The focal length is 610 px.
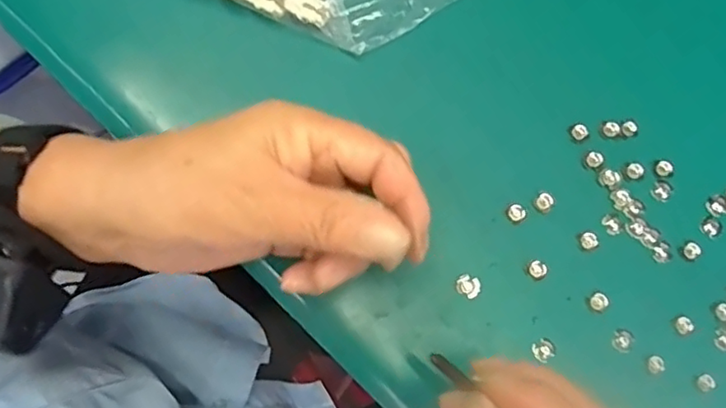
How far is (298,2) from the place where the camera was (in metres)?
0.301

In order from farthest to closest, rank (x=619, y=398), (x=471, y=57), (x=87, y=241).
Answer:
(x=471, y=57)
(x=619, y=398)
(x=87, y=241)

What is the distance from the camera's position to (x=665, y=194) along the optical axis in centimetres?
29.7

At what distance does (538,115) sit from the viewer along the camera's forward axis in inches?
12.05

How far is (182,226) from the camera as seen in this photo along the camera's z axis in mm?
215

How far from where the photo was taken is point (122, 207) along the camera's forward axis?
217 mm

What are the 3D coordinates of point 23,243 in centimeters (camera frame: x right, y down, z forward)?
(-12.3, 1.4, 22.0)

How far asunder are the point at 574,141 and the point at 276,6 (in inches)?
6.41

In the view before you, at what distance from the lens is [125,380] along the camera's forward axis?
0.290m

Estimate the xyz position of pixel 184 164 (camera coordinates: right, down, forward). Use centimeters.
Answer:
(-6.3, -1.4, 21.6)

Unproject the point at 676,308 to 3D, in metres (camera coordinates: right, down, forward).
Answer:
(0.147, 0.049, 0.286)

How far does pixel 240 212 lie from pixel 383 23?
145 mm

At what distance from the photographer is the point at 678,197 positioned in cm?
29.8

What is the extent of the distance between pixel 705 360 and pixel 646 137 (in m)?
0.109

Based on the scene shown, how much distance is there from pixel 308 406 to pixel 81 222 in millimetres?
335

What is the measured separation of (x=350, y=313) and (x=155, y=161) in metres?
0.115

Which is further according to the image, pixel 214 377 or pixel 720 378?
pixel 214 377

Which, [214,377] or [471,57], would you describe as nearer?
[471,57]

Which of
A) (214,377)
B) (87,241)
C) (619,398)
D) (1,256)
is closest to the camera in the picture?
(1,256)

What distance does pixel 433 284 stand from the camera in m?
0.285

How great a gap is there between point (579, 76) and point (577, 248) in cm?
8.8

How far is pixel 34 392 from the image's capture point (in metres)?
0.240

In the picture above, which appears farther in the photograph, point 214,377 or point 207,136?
point 214,377
